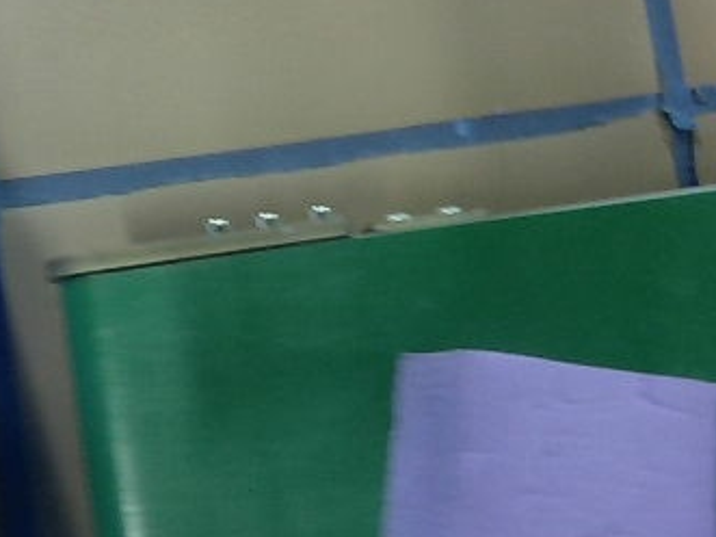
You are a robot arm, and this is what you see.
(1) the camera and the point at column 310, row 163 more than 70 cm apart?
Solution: nope
